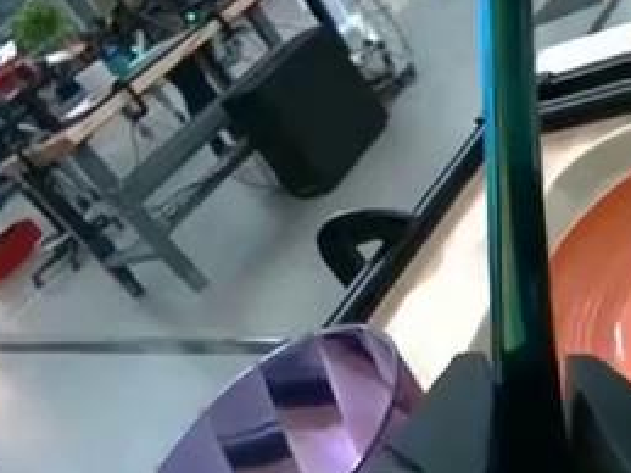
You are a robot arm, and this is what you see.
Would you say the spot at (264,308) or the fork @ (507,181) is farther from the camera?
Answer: The spot at (264,308), by depth.
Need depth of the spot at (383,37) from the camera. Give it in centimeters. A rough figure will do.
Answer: About 438 cm.
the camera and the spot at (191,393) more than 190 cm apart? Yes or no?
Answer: yes
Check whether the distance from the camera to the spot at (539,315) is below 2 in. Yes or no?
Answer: no
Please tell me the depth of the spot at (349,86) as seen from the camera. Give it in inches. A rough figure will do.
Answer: 145 in from the camera.
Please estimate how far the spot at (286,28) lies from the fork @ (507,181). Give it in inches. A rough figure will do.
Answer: That's roughly 179 in.
